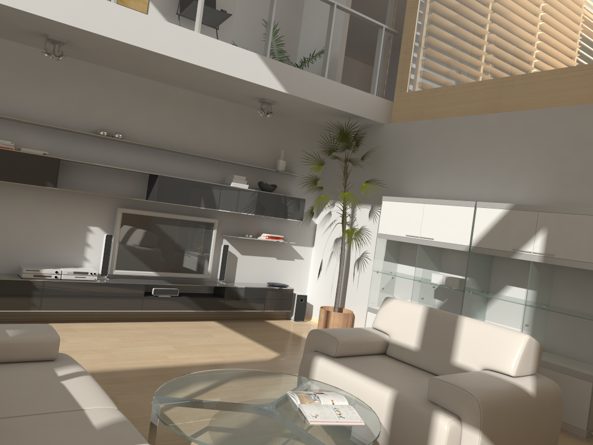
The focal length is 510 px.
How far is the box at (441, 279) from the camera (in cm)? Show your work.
Edges: (431, 274), (454, 277)
Real span ≈ 23.2 cm
Span in the image = √((454 − 431)² + (277 − 274)²) = 23 px
Depth = focal length × real span ÷ span in the image = 510 × 23.2 ÷ 23 = 514.4 cm
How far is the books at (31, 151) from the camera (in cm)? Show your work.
Edges: (20, 149), (45, 153)
Real span ≈ 24.4 cm
Span in the image = √((45 − 20)² + (153 − 149)²) = 25 px
Depth = focal length × real span ÷ span in the image = 510 × 24.4 ÷ 25 = 497.8 cm
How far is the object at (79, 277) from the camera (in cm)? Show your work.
Edges: (61, 277), (97, 278)
Real span ≈ 37.6 cm
Span in the image = √((97 − 61)² + (278 − 277)²) = 36 px
Depth = focal length × real span ÷ span in the image = 510 × 37.6 ÷ 36 = 532.7 cm
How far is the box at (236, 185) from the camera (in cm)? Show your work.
Edges: (224, 183), (248, 187)
Real span ≈ 30.6 cm
Span in the image = √((248 − 224)² + (187 − 183)²) = 24 px
Depth = focal length × real span ÷ span in the image = 510 × 30.6 ÷ 24 = 650.2 cm
